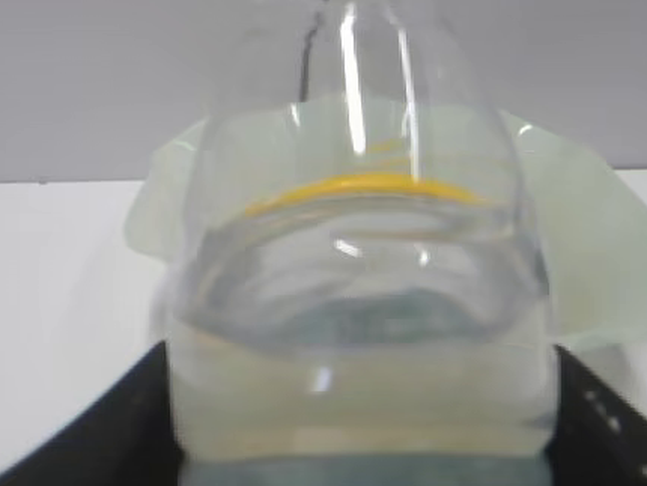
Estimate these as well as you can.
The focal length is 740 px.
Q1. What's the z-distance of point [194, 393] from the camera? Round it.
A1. ~11 centimetres.

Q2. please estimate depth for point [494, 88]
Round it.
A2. ~41 centimetres.

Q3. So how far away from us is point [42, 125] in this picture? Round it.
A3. ~38 centimetres.

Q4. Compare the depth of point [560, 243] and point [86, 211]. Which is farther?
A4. Point [86, 211].

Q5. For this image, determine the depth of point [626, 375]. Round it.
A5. ~30 centimetres.

